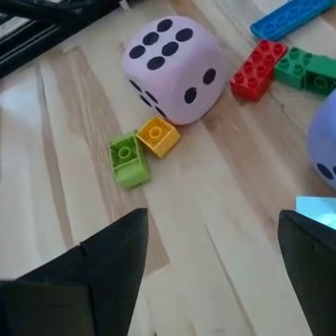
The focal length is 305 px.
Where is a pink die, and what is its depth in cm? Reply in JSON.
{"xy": [171, 64], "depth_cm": 27.0}
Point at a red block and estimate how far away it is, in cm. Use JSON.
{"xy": [257, 69], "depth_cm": 31.0}
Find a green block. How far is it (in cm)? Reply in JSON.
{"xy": [128, 161], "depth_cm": 31.5}
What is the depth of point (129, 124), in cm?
36.2
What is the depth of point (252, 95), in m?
0.31
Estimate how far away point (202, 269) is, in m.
0.26
